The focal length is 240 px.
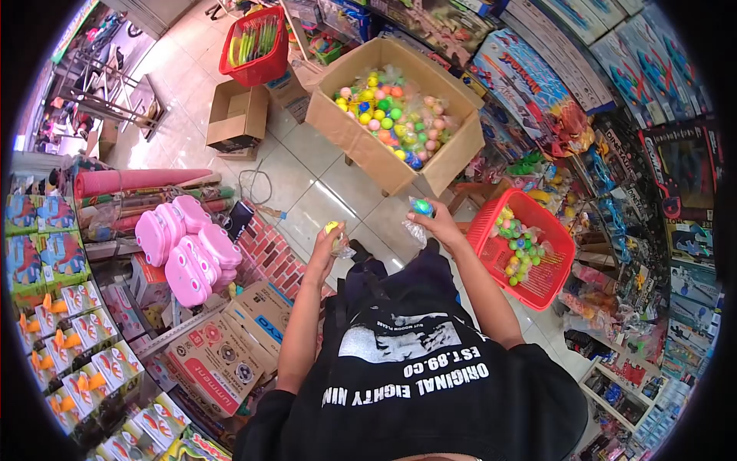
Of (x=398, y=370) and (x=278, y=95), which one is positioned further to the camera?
(x=278, y=95)

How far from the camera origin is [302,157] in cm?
148.3

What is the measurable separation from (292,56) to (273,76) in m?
0.799

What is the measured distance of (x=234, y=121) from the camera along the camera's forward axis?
1.090 metres

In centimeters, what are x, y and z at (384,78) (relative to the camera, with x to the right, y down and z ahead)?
(5.3, -54.9, 72.0)

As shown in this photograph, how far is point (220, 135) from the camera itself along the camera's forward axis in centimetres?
108.2

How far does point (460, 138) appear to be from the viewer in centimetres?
59.5

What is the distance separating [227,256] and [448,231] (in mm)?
880

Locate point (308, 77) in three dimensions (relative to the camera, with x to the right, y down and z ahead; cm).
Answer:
(-46.9, -117.6, 148.7)

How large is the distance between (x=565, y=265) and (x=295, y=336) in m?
0.893

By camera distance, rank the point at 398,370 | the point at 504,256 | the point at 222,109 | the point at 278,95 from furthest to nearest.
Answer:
the point at 222,109 → the point at 278,95 → the point at 504,256 → the point at 398,370

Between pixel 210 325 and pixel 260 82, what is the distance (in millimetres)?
1054

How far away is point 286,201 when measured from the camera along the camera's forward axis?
1507 millimetres

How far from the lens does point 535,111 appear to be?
49.7cm

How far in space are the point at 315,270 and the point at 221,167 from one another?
4.726 ft

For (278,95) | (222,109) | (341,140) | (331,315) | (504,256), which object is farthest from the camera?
(222,109)

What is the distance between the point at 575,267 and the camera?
1130 millimetres

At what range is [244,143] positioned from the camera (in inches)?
48.36

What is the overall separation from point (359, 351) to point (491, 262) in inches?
29.28

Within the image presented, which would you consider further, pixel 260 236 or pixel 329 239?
pixel 260 236

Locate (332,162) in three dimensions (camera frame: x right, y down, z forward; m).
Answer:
(-0.245, -0.452, 1.499)

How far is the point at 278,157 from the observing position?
1479mm

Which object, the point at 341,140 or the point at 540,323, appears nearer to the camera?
the point at 341,140
